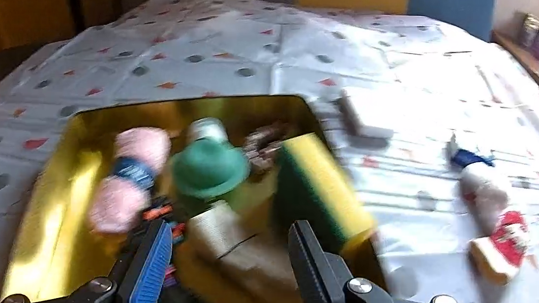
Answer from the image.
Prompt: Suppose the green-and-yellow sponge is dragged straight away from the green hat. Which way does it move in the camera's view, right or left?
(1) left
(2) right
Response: 2

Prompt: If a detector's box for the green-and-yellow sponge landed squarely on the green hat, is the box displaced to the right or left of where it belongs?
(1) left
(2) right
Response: 1

